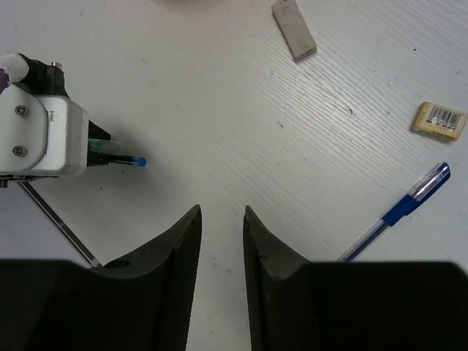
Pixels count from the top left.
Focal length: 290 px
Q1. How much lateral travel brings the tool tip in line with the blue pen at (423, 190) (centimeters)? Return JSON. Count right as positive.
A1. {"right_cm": 16.0}

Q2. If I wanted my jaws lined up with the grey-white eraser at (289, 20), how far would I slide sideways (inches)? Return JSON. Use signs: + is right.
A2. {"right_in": 2.1}

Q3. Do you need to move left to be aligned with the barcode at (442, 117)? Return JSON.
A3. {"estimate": false}

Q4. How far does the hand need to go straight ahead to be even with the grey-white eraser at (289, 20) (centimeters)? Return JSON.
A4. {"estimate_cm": 18.7}

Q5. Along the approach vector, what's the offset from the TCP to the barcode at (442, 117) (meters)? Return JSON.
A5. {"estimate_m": 0.096}

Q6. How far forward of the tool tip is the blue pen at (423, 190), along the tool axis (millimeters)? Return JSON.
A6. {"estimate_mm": 59}

